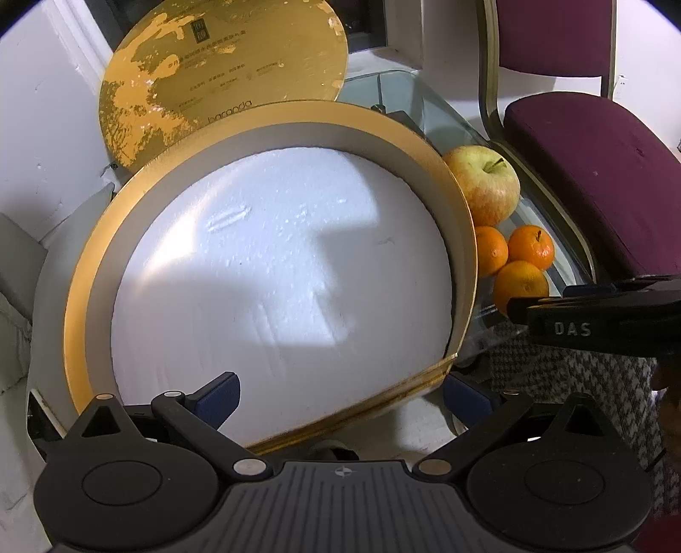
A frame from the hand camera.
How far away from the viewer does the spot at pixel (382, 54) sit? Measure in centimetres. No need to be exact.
approximately 47cm
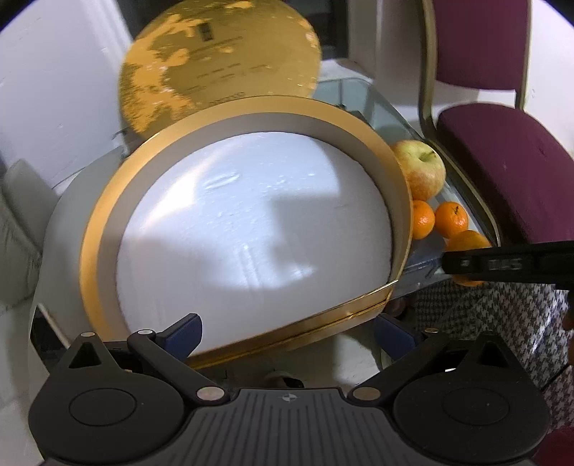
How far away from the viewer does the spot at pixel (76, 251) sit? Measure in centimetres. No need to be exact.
approximately 32cm
